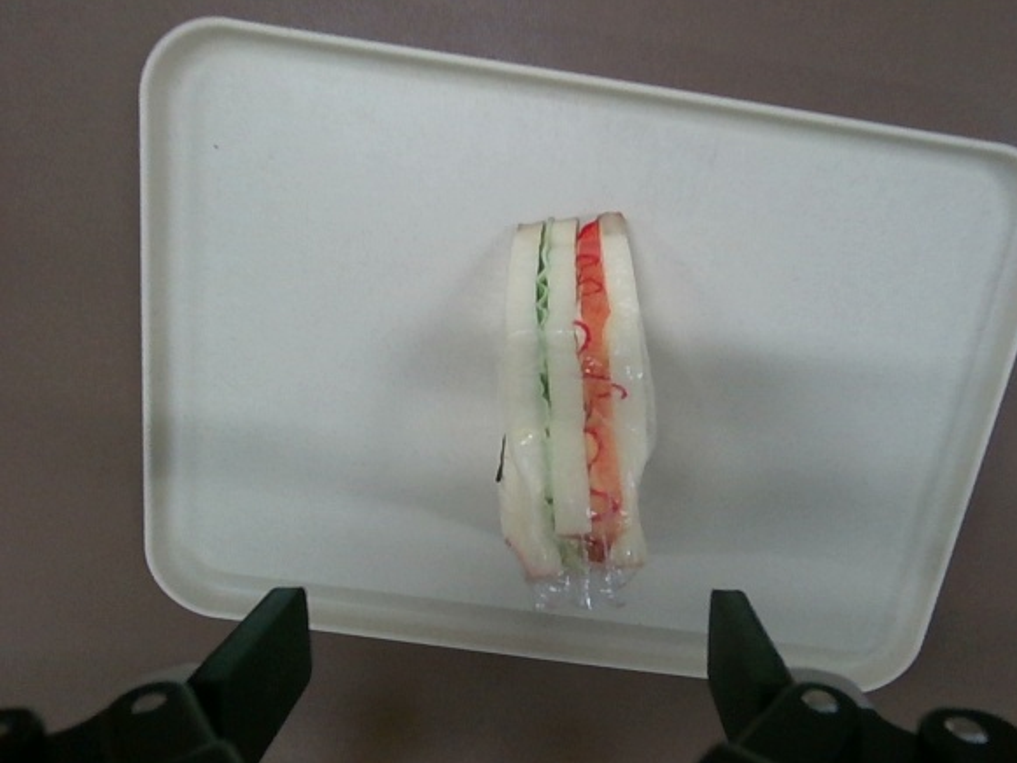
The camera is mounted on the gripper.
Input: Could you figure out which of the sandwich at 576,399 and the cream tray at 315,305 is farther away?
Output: cream tray
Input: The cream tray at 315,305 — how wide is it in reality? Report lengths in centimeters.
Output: 27.0
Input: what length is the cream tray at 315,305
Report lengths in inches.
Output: 15.0
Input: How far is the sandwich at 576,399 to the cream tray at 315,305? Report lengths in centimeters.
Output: 13.8
